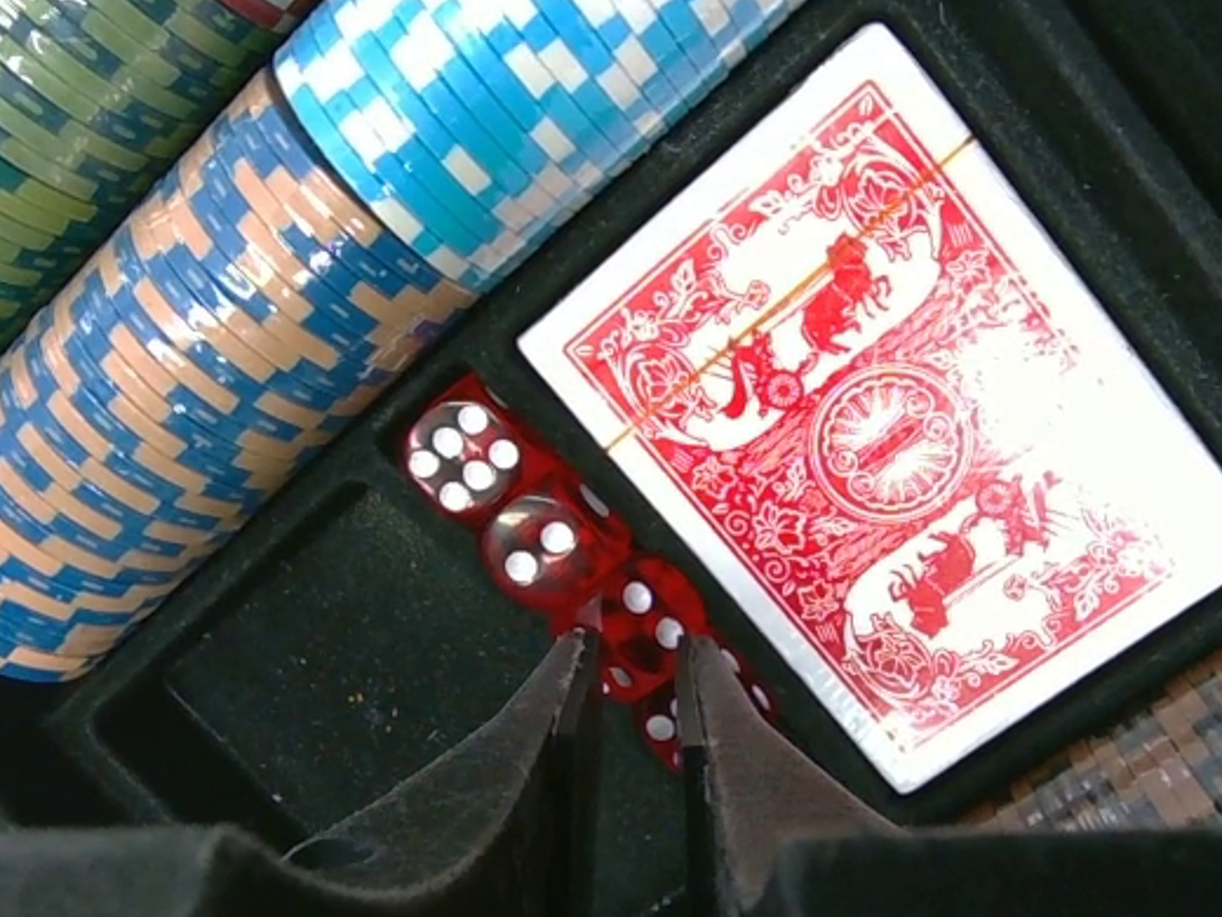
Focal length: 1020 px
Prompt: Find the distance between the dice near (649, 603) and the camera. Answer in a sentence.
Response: The dice near (649, 603) sits about 152 millimeters away.

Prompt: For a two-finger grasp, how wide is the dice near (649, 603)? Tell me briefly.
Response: Probably around 16 millimeters.

